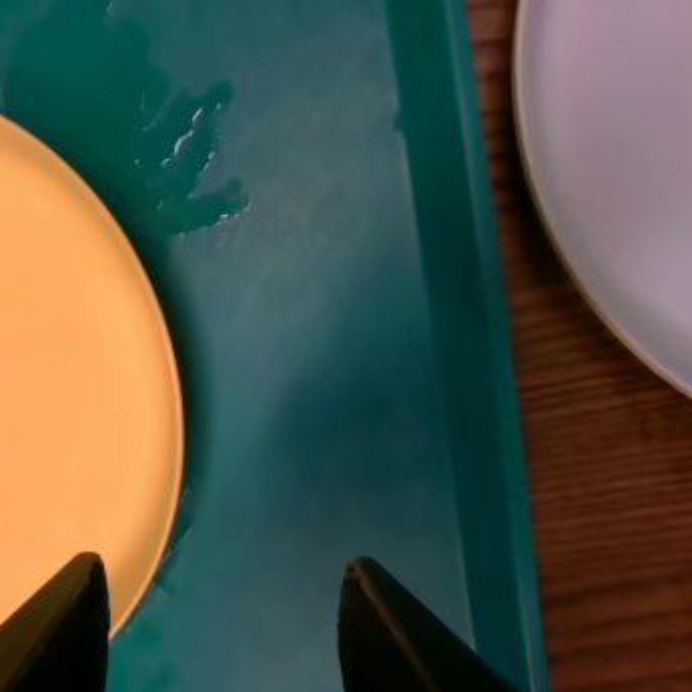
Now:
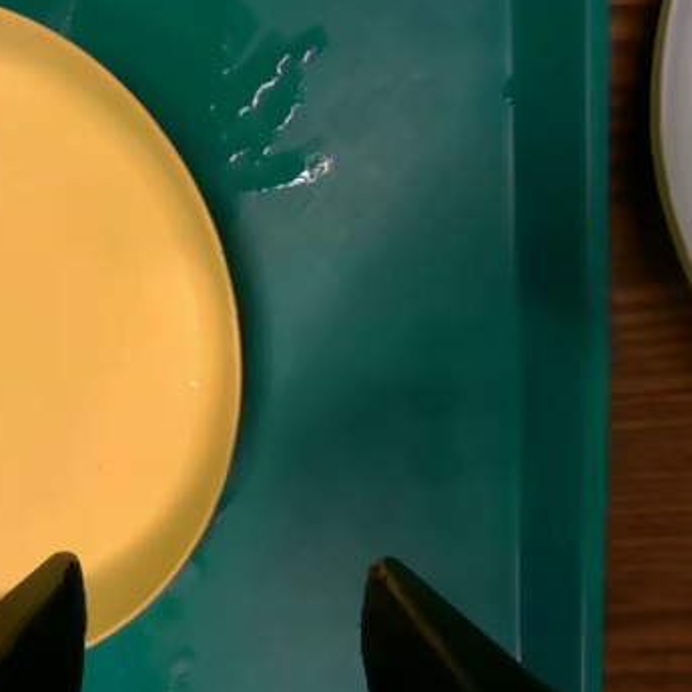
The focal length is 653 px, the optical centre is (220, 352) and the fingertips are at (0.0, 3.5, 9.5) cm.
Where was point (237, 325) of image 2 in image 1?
[173, 357]
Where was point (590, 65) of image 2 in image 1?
[462, 94]
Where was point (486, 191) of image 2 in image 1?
[391, 215]
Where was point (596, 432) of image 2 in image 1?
[510, 423]
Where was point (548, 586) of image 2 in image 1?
[490, 575]
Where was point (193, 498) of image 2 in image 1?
[151, 525]
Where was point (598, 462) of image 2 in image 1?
[517, 451]
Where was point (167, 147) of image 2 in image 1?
[94, 200]
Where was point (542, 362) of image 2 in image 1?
[458, 363]
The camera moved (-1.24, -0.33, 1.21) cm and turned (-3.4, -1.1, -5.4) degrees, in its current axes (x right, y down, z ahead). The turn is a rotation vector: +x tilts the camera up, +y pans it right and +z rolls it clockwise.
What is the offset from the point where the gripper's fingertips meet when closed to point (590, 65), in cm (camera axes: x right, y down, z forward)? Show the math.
Same point in image 1: (462, 94)
Lens distortion: small
With the camera's turn undone = (462, 94) rotated by (3.4, 1.1, 5.4) degrees = (508, 72)
Parallax in x = 508 - 590 = -82 px
Pixels from centre = 508 - 220 = 288 px
Depth = (focal length × move right - pixels from centre × move ahead) / parallax = (653 × (-1.24) - 288 × 1.21) / (-82) = (-809.72 - 348.48) / (-82) = -1158.2 / (-82) = 14.1 cm
Right of the camera ≈ 8.1 cm
Down from the camera ≈ -6.3 cm
From the fingertips = (right, down, depth) - fingertips = (8.1, -6.3, 14.1) - (0.0, 3.5, 9.5) = (8.1, -9.8, 4.6) cm
Would closing now pinch that exact spot? no
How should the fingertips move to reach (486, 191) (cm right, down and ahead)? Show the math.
Same point in image 1: (391, 215)
Lens distortion: small
With the camera's turn undone = (391, 215) rotated by (3.4, 1.1, 5.4) degrees = (421, 191)
Parallax in x = 421 - 486 = -65 px
Pixels from centre = 421 - 220 = 201 px
Depth = (focal length × move right - pixels from centre × move ahead) / parallax = (653 × (-1.24) - 201 × 1.21) / (-65) = (-809.72 - 243.21) / (-65) = -1052.93 / (-65) = 16.2 cm
Right of the camera = (x - centre x) × depth / focal length = (486 - 220) × 16.2 / 653 = 6.6 cm
Down from the camera = (y - centre y) × depth / focal length = (191 - 352) × 16.2 / 653 = -4.0 cm
From the fingertips = (right, down, depth) - fingertips = (6.6, -4.0, 16.2) - (0.0, 3.5, 9.5) = (6.6, -7.5, 6.7) cm
Would closing now pinch that exact spot? no
